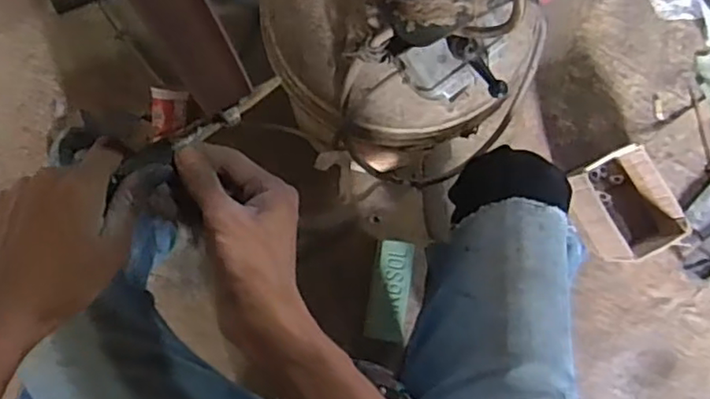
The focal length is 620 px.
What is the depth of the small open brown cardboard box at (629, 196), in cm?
95.4
